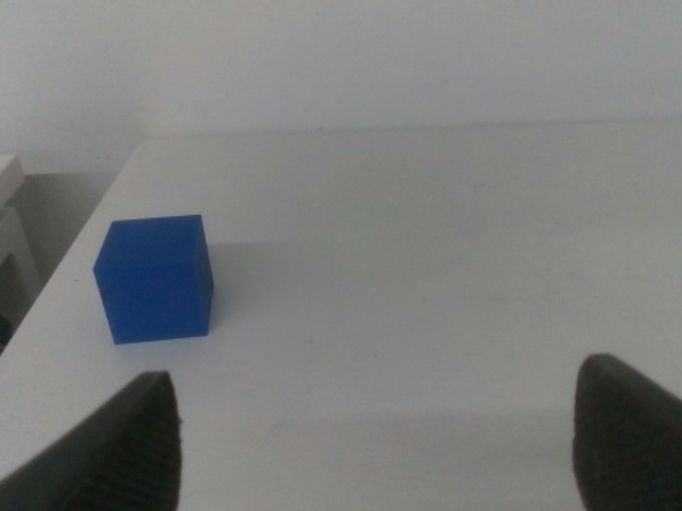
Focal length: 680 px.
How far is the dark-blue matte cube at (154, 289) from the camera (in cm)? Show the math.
Actual span ≈ 6.9 cm
Edge pixels: (147, 219), (160, 340)
Apparent span = √((160 - 147)² + (340 - 219)²) = 122 px
Distance from the camera = focal length · actual span / apparent span = 680 · 6.9 / 122 = 38.5 cm
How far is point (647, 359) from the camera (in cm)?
35.3
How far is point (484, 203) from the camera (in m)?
0.506
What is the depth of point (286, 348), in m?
0.376
